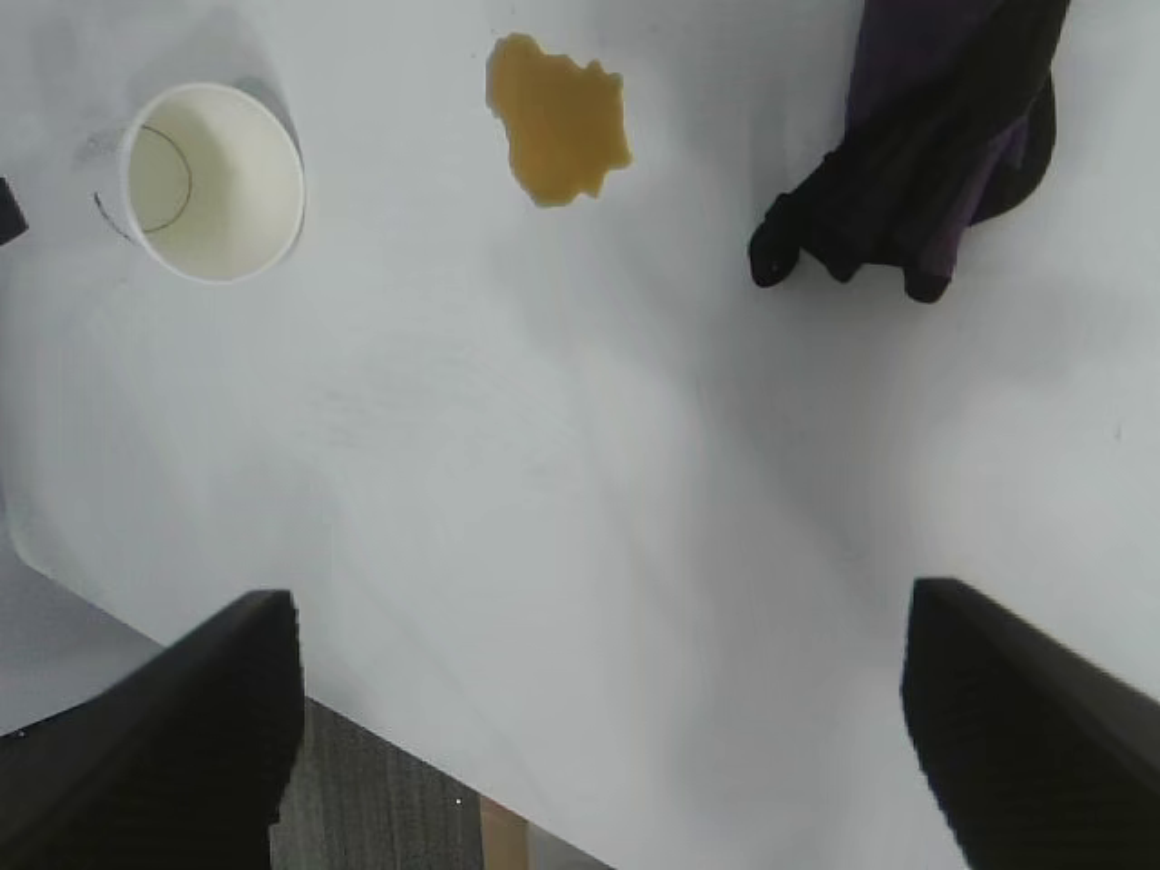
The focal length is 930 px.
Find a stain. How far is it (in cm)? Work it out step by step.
Pixel: (557, 107)
Opposite edges: (550, 55), (569, 201)
Size in the image = √((569 - 550)² + (201 - 55)²) = 147 px
Physical size ≈ 5.2 cm
Depth = focal length × physical size / size in the image = 930 × 5.2 / 147 = 32.9 cm
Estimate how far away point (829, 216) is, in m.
0.250
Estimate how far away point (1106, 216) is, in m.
0.243
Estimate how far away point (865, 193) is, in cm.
24.5
